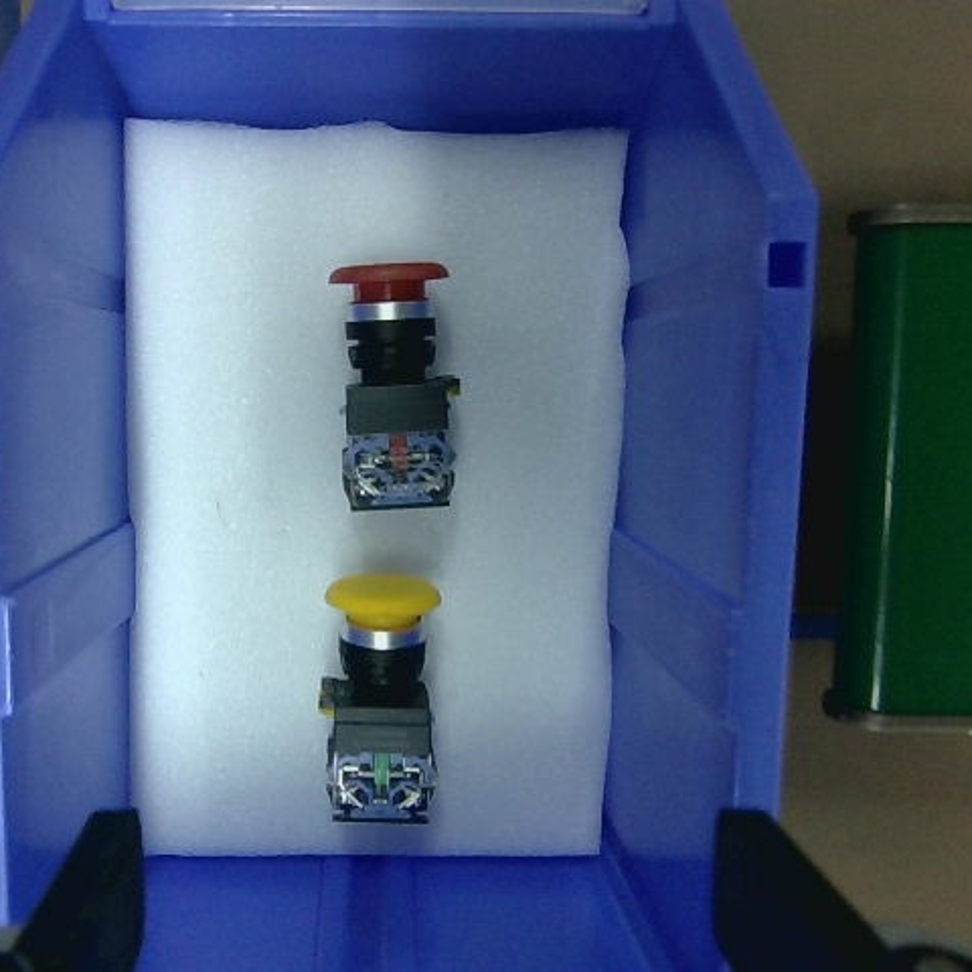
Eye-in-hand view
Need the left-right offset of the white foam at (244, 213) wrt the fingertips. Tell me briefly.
Around 2.1 inches to the left.

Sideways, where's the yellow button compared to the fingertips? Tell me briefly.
0.3 inches to the left or so.

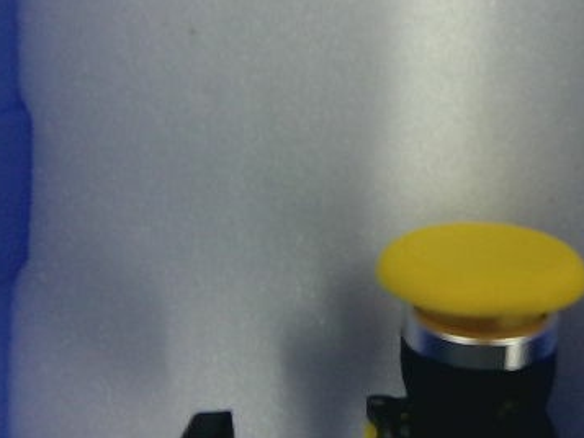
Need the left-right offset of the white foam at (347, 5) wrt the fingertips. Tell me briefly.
Around 0.9 inches to the left.

